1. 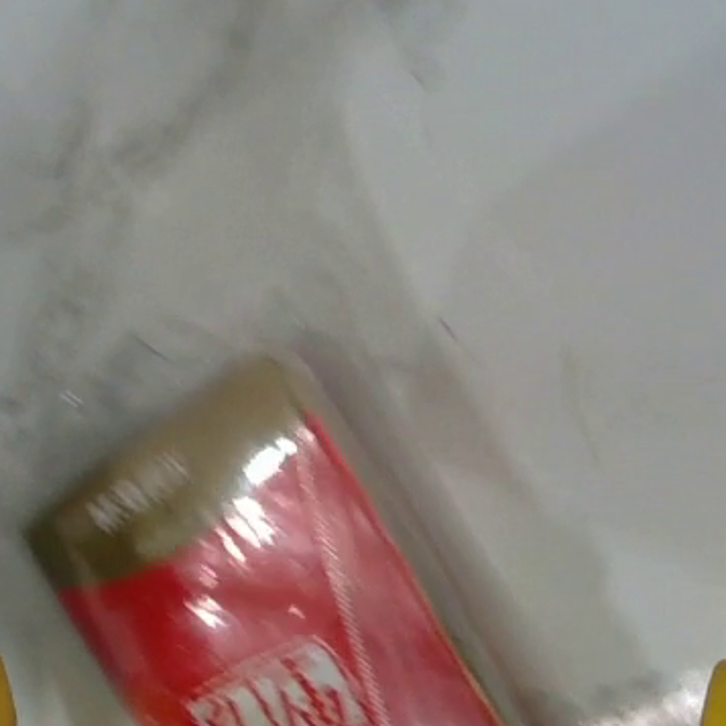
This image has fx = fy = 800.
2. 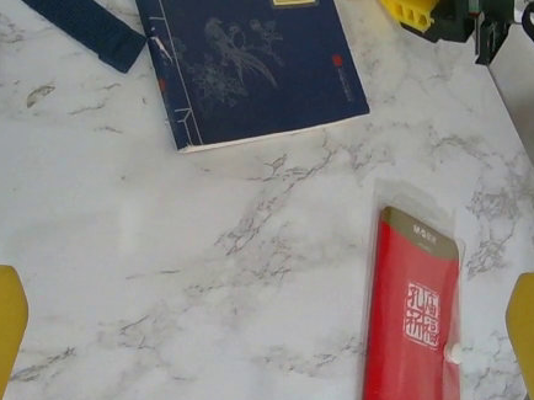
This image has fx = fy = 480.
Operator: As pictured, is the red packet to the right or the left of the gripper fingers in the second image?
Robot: Right.
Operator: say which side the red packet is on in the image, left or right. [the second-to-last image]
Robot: Left.
